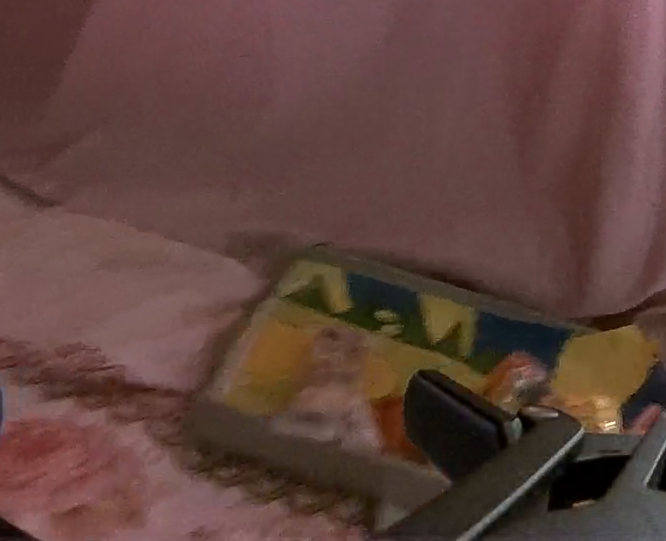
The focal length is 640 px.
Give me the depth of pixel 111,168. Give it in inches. Roughly 26.2 in from the viewpoint.
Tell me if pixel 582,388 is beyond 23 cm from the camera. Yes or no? Yes.
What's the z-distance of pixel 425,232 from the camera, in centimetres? It's about 64.7 cm away.
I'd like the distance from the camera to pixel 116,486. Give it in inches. Close to 12.8 in.
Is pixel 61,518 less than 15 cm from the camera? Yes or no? No.
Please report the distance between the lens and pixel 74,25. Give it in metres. Close to 0.625 m.
